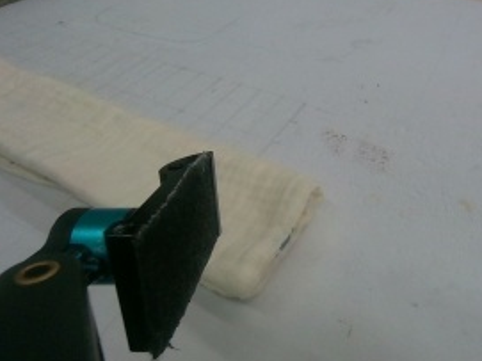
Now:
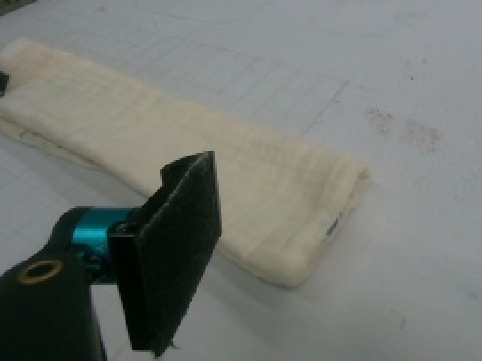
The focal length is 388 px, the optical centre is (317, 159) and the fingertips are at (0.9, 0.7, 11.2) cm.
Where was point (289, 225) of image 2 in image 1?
[244, 240]
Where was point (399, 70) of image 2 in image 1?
[354, 93]
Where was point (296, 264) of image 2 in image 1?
[249, 277]
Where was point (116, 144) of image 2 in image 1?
[74, 162]
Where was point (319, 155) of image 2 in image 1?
[275, 173]
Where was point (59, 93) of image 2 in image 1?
[15, 108]
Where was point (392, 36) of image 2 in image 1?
[348, 60]
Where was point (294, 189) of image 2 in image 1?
[250, 206]
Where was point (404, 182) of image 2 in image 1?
[355, 199]
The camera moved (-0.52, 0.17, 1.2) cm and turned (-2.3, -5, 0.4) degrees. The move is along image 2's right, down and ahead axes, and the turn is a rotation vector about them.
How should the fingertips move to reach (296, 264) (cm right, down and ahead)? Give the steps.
In image 1: (249, 277)
Lens distortion: small
Without the rotation = (249, 277) rotated by (2.3, 5, -0.4) degrees = (285, 259)
Disparity in x = 285 - 296 = -11 px
Pixels from centre = 285 - 317 = -32 px
Depth = (focal length * move right - pixels from centre * move ahead) / disparity = (388 * (-0.52) - (-32) * 1.2) / (-11) = (-201.76 - (-38.4)) / (-11) = -163.36 / (-11) = 14.9 cm
Right of the camera = (x - centre x) * depth / focal length = (296 - 317) * 14.9 / 388 = -0.8 cm
Down from the camera = (y - centre y) * depth / focal length = (264 - 159) * 14.9 / 388 = 4.0 cm
From the fingertips = (right, down, depth) - fingertips = (-0.8, 4.0, 14.9) - (0.9, 0.7, 11.2) = (-1.7, 3.3, 3.7) cm
Between the fingers? no
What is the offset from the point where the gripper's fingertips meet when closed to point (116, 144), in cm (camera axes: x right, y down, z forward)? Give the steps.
In image 1: (74, 162)
Lens distortion: small
Without the rotation = (74, 162) rotated by (2.3, 5, -0.4) degrees = (119, 148)
Disparity in y = 148 - 144 = 4 px, too small to triangulate
Depth: about 21.1 cm
Right of the camera = (x - centre x) * depth / focal length = (116 - 317) * 21.1 / 388 = -10.9 cm
Down from the camera = (y - centre y) * depth / focal length = (144 - 159) * 21.1 / 388 = -0.8 cm
From the fingertips = (right, down, depth) - fingertips = (-10.9, -0.8, 21.1) - (0.9, 0.7, 11.2) = (-11.8, -1.5, 9.9) cm
Between the fingers? no
